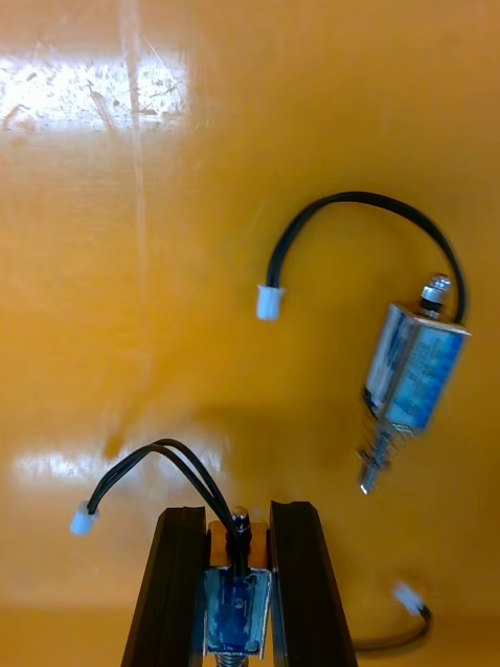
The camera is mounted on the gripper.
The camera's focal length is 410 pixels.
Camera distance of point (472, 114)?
roughly 9.4 centimeters
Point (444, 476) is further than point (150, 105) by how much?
roughly 3.9 centimeters
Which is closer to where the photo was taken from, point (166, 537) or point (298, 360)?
point (166, 537)
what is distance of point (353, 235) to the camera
roughly 10.3 centimeters
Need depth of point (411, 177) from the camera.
roughly 9.9 centimeters
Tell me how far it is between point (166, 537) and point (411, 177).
roughly 10.2 centimeters
